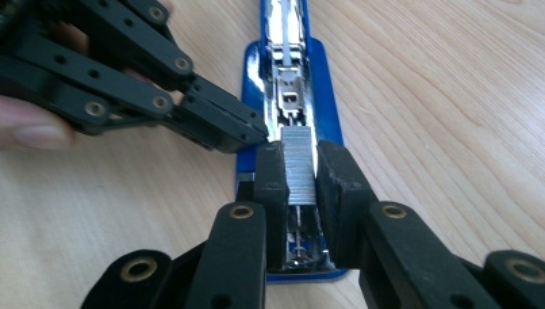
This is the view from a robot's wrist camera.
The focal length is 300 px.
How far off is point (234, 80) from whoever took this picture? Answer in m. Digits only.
0.178
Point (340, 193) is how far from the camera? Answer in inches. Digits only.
2.9
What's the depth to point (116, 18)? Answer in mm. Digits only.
107
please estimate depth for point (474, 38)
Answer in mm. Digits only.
185
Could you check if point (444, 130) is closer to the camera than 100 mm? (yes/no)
No
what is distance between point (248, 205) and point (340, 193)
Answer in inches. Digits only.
0.9
